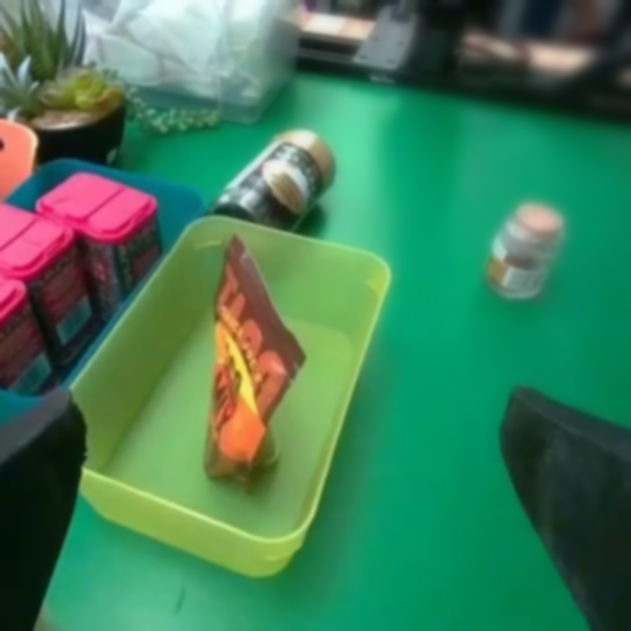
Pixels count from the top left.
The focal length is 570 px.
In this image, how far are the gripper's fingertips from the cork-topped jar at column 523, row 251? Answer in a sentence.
The cork-topped jar at column 523, row 251 is located 33.1cm from the end effector's fingertips.

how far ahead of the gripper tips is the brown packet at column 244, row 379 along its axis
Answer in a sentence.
The approach-axis offset between the TCP and the brown packet at column 244, row 379 is 12.6cm.

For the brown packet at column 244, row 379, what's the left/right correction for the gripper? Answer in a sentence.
Compared with the fingertips, the brown packet at column 244, row 379 sits off to the side by 0.9cm to the left.

